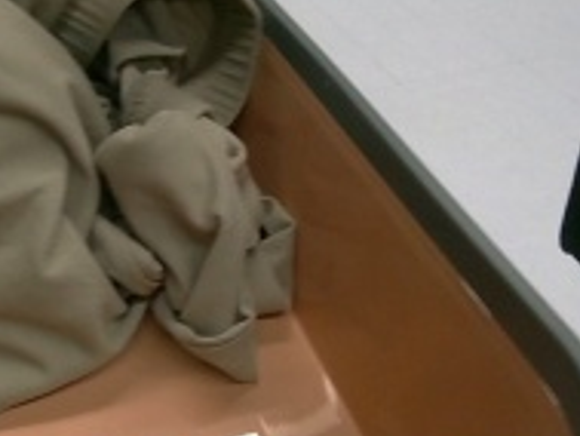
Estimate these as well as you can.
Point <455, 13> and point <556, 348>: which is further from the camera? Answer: Point <455, 13>.
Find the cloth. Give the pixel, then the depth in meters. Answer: <81, 164>, 0.188 m
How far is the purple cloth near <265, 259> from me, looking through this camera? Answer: I can't find the purple cloth in this picture.
